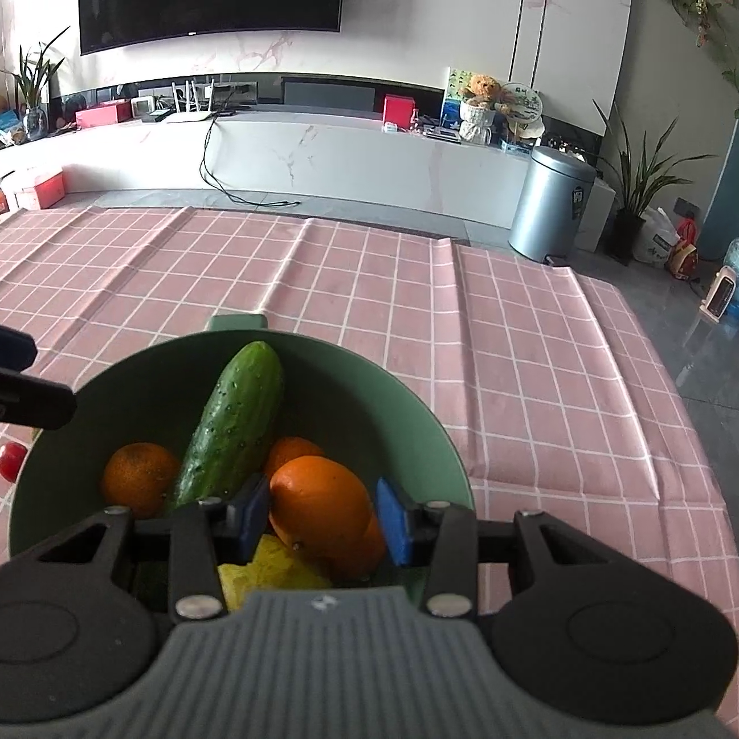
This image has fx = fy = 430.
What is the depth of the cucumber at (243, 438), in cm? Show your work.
True size ~ 3.6 cm
Edge pixels: (200, 421), (268, 449)
Apparent size = sqrt((268 - 200)**2 + (449 - 421)**2) = 74 px
Depth = focal length * true size / apparent size = 430 * 3.6 / 74 = 20.9 cm
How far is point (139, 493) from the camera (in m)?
0.192
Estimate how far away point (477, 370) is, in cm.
33.5
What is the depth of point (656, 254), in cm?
148.7
